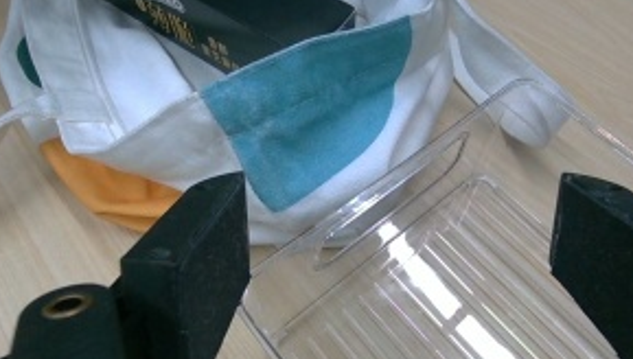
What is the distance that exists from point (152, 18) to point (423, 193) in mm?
202

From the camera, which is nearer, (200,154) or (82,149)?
(200,154)

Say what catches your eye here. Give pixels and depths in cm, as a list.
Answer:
- tray [463, 338]: 21.9 cm
- bag [334, 117]: 21.1 cm

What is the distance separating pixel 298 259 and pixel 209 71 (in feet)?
0.444

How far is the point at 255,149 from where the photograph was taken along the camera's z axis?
7.66 inches

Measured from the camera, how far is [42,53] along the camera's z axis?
0.287 m

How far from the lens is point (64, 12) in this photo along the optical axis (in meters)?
0.311

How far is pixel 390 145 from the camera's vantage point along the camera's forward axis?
212 millimetres

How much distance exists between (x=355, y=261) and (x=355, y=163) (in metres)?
0.058

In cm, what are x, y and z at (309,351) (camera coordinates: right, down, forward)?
(-0.2, 7.8, 21.8)

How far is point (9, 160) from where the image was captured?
27.7 centimetres

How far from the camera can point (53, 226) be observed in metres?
0.255

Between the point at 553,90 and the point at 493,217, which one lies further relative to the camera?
the point at 493,217

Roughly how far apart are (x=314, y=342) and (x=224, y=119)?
10.9cm

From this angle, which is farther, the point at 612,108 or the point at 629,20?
the point at 629,20

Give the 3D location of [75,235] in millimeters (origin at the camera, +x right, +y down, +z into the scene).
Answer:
(-121, 28, 252)

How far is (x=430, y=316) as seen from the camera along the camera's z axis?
0.224m

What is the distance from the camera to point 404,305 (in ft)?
0.747
